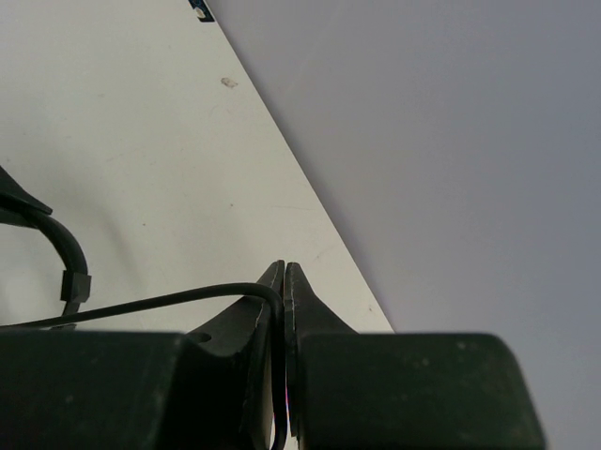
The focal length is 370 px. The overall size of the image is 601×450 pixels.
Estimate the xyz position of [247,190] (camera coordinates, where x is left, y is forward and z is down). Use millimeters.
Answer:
(93, 640, -69)

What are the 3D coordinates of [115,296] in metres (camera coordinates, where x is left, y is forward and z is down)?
(0.249, 0.489, 0.089)

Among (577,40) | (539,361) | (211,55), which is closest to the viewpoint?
(577,40)

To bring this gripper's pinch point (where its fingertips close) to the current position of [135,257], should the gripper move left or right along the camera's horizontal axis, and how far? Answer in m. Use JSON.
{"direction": "left", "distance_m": 0.228}

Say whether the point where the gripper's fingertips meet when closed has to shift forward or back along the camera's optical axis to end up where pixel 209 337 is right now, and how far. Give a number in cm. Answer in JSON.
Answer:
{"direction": "back", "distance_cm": 7.6}

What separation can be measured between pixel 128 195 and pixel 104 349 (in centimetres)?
57.2

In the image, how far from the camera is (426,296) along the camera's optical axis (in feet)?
1.94

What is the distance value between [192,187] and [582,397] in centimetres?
61.1

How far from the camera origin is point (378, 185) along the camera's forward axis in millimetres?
596

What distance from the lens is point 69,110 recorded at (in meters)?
0.56

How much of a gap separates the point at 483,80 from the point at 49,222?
18.49 inches

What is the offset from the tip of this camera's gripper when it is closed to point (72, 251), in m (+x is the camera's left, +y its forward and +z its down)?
(0.185, 0.157, 0.001)

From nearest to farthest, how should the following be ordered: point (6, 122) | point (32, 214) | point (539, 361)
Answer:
1. point (32, 214)
2. point (539, 361)
3. point (6, 122)

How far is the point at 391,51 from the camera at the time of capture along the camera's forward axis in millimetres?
501

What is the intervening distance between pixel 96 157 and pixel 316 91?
14.57 inches

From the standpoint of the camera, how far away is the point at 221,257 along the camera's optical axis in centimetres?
57.4

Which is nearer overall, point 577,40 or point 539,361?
point 577,40

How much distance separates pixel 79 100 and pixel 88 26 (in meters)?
0.16

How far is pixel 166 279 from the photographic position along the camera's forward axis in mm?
526

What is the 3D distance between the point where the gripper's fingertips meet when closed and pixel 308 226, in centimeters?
52.0

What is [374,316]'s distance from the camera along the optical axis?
65.6 centimetres

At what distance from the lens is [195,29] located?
0.73 meters

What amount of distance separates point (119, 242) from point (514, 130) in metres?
0.53

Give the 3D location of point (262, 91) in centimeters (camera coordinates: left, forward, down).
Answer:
(7.8, 74.9, -28.5)

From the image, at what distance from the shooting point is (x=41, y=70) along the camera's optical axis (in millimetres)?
561

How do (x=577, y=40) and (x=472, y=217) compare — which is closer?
(x=577, y=40)

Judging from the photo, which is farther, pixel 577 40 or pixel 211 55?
pixel 211 55
